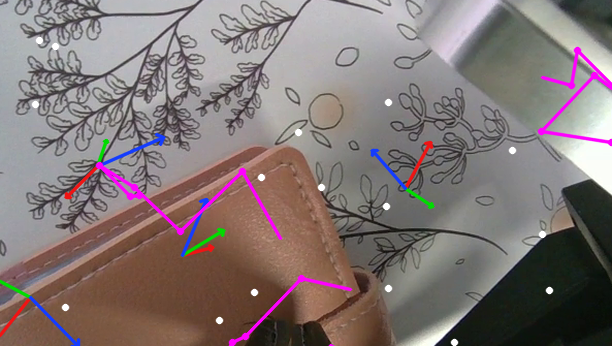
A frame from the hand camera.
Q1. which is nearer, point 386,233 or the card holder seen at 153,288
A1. the card holder seen at 153,288

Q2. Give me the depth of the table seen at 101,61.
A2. 8.9 cm

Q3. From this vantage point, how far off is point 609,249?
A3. 8.6 cm

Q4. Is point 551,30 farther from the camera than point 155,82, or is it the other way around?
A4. point 155,82

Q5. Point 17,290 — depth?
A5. 8.9 cm

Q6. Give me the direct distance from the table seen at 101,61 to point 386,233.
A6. 8.3 cm

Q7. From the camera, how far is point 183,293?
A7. 8.7 cm

